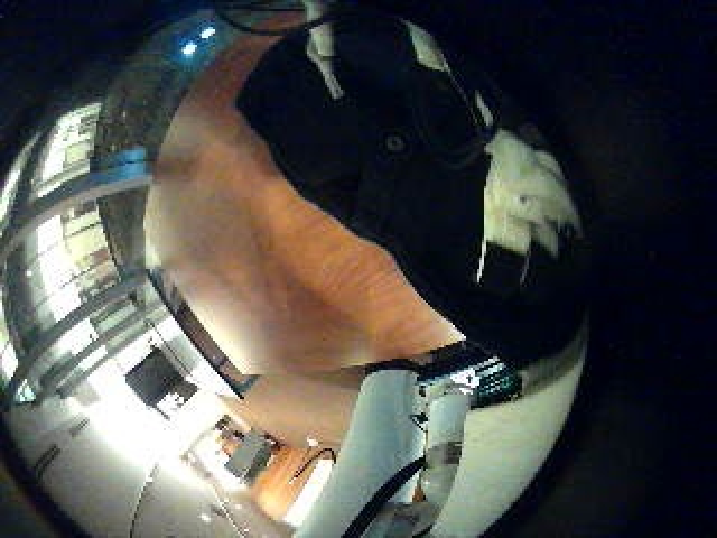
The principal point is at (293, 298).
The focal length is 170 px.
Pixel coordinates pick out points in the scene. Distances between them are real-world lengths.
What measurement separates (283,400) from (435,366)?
2.470 meters

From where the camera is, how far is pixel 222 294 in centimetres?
34.4

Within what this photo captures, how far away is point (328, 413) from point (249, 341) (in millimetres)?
2112

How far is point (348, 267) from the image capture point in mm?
192

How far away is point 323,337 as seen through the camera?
0.863 feet

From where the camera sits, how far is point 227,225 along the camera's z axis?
0.815ft

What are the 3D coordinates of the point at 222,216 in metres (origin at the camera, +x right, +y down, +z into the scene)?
(-0.111, -0.133, 0.243)

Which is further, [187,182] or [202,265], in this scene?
[202,265]

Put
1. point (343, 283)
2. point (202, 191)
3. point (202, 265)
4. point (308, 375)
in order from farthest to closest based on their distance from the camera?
1. point (308, 375)
2. point (202, 265)
3. point (202, 191)
4. point (343, 283)

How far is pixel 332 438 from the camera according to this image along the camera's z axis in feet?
7.589

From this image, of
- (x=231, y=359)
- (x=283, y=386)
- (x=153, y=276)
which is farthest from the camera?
(x=283, y=386)

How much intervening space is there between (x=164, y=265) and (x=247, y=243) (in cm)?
38.0

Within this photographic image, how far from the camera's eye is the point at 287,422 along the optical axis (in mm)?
2816

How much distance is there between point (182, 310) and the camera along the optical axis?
2314 millimetres

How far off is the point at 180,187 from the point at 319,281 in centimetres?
32.9

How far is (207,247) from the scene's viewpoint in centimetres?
29.8

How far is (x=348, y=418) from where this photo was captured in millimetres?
1728

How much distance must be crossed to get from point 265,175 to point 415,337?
0.932 ft

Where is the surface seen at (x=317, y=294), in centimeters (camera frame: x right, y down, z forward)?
(3.5, -0.5, 23.2)

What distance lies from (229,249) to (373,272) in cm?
22.6

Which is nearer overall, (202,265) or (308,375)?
(202,265)

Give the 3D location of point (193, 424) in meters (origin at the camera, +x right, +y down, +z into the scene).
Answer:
(-3.642, 4.723, 4.713)

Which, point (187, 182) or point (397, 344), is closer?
point (397, 344)
